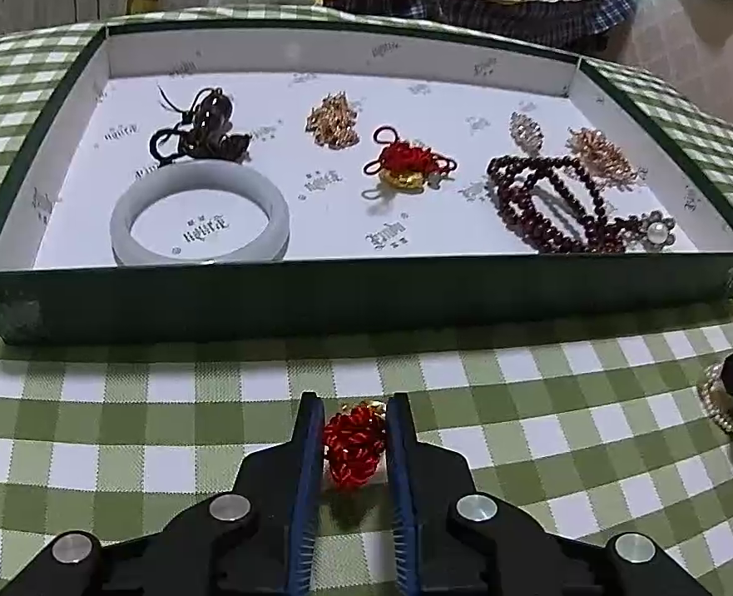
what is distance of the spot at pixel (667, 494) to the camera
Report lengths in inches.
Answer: Maybe 5.8 inches.
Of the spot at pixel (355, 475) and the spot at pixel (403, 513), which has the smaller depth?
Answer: The spot at pixel (403, 513) is closer.
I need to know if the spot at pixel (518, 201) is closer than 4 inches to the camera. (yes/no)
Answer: no
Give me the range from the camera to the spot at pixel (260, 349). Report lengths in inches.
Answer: That's 6.4 inches.
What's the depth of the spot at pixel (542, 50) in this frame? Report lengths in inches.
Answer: Depth: 12.7 inches.
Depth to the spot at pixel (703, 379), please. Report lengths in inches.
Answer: The camera is 7.3 inches from the spot at pixel (703, 379).
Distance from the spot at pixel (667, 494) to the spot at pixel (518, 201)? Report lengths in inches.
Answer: Roughly 5.9 inches in a straight line.
